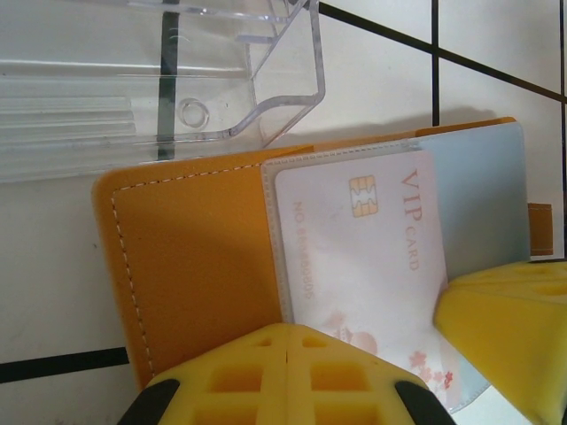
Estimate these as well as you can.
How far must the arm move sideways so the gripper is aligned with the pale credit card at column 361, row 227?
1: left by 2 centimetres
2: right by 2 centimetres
2

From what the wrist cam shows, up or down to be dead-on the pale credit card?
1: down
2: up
2

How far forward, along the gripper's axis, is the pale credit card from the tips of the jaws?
2 centimetres

